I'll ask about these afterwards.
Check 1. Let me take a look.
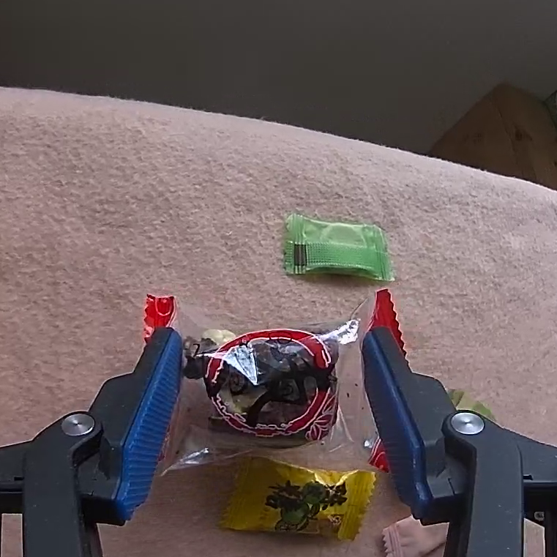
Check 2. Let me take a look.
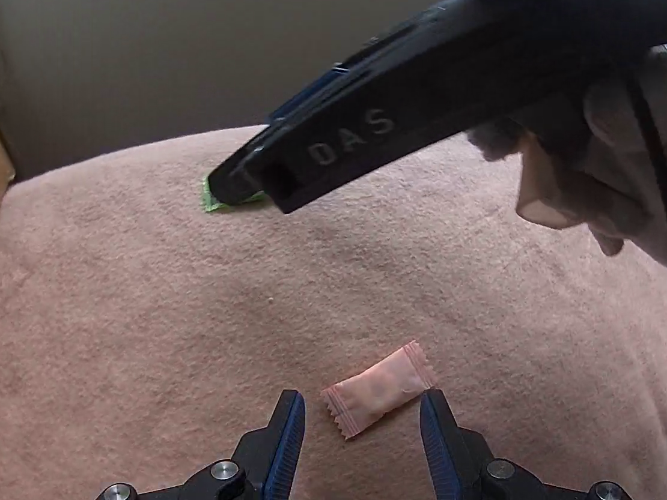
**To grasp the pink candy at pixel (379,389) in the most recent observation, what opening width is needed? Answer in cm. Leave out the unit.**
2

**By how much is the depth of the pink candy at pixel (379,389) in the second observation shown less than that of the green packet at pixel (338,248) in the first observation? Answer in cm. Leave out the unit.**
3

